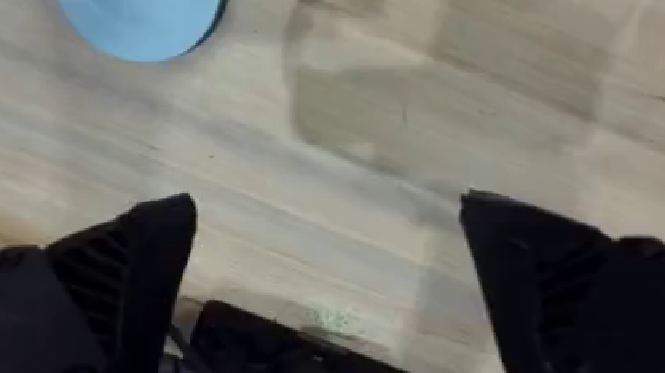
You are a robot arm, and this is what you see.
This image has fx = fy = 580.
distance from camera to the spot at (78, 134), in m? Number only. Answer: 0.423
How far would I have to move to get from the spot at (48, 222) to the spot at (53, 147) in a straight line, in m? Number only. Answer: 0.065
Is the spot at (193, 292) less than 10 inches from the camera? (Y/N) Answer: N
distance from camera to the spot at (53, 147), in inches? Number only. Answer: 16.9
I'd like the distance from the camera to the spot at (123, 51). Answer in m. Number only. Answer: 0.387
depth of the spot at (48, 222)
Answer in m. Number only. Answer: 0.456
